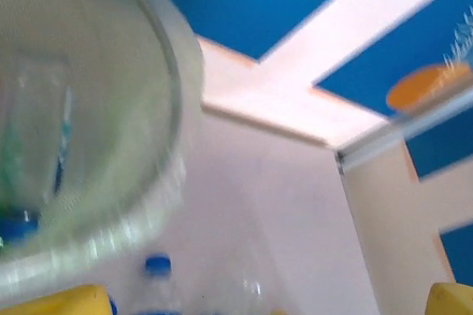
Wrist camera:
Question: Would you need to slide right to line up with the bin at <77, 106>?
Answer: No

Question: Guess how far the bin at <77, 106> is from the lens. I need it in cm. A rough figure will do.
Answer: 34 centimeters

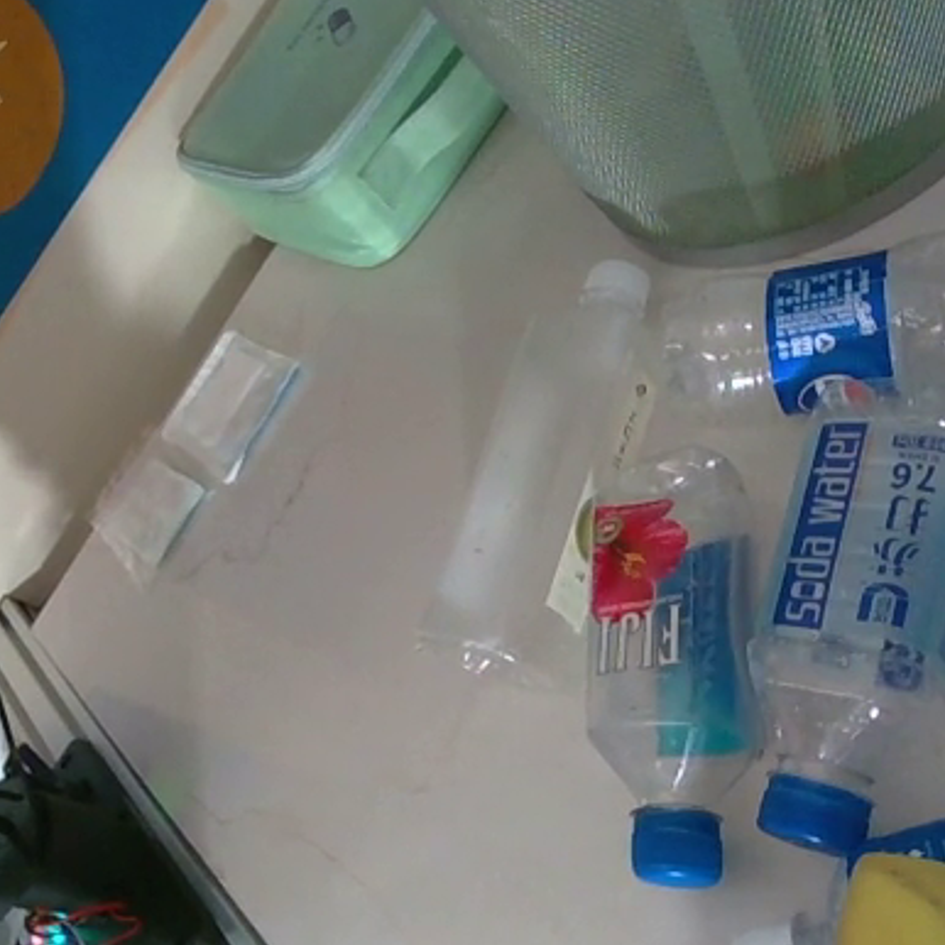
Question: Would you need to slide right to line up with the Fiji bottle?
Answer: Yes

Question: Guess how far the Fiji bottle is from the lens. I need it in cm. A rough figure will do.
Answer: 34 centimeters

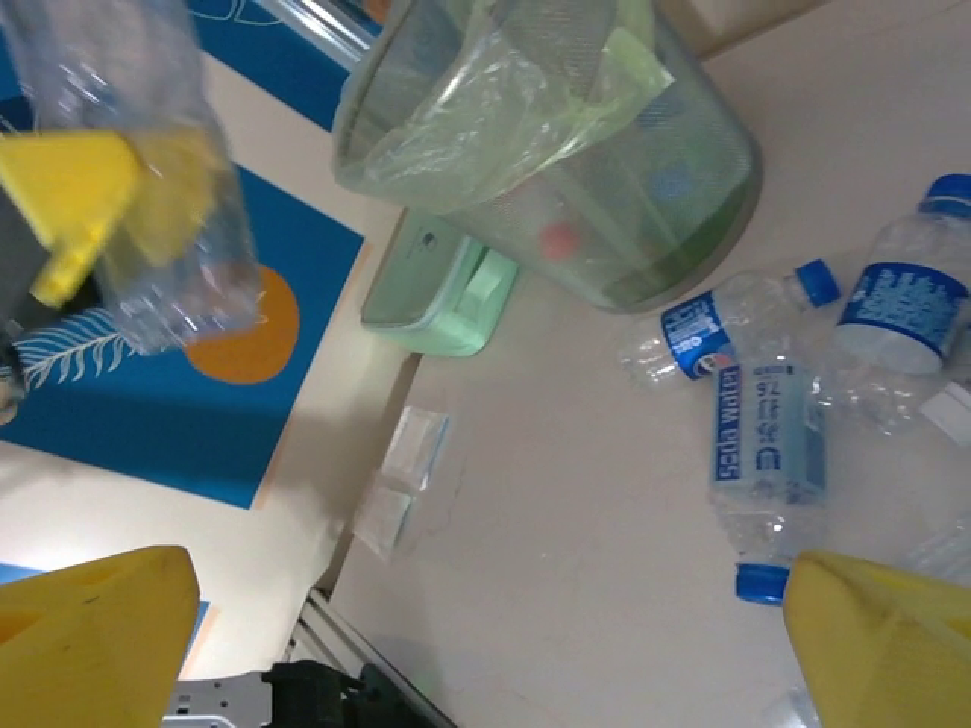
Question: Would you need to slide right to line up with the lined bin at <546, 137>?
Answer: Yes

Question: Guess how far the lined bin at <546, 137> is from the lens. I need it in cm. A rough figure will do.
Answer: 37 centimeters

